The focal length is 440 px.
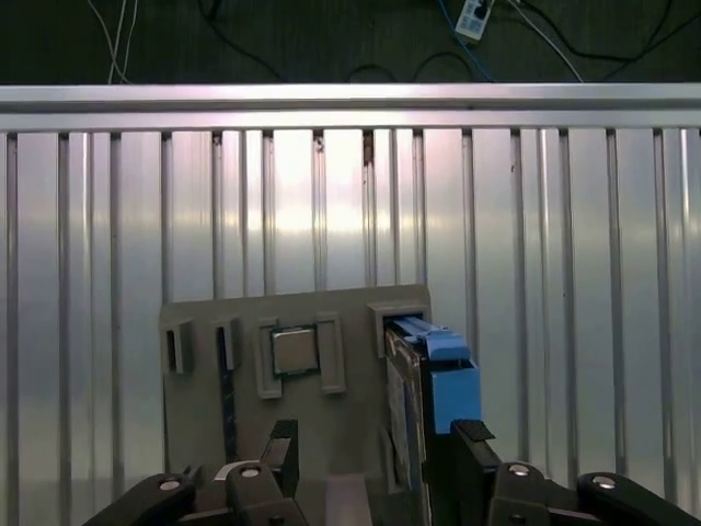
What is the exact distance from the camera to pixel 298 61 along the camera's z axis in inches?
46.34

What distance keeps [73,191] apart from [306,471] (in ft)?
0.931

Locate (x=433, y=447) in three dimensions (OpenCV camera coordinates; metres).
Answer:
(0.037, 0.078, 0.187)

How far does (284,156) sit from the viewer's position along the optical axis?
34.5 cm

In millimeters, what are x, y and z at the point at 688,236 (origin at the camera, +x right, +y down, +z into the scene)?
(281, -26, 355)

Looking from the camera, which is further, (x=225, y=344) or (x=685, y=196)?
(x=685, y=196)

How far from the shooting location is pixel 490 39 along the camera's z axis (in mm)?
1203

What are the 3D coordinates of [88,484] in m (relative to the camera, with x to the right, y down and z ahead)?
(-0.201, 0.167, 0.332)

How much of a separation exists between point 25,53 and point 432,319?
140.0 cm

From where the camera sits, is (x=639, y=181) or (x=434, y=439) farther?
(x=639, y=181)

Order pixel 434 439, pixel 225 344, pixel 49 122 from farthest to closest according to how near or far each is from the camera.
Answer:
pixel 49 122 > pixel 225 344 > pixel 434 439

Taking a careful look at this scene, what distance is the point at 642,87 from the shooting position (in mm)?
352

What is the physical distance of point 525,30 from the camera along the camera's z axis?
1.210m

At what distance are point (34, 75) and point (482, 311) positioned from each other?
137.9 cm

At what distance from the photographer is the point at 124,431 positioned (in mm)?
334

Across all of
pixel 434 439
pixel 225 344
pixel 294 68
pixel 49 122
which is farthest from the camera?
pixel 294 68

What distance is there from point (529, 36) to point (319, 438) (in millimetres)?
1291

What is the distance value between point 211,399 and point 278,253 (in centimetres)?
12.2

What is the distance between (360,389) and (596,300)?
204mm

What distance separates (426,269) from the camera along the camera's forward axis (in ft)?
1.137

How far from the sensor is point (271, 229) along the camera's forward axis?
34.7 cm

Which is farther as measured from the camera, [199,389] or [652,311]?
[652,311]

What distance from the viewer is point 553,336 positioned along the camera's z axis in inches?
13.71
